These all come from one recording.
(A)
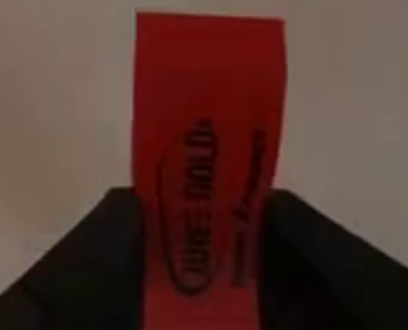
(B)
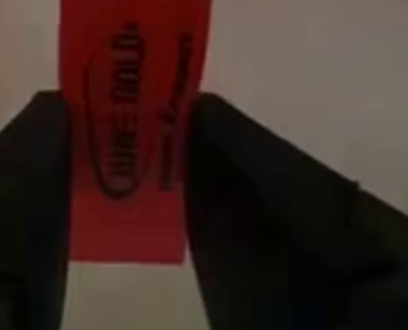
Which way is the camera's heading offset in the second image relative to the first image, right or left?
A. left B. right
B
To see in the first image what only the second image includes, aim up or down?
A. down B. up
A
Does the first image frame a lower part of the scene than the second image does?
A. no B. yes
A
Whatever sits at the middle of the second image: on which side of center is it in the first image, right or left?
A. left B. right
B
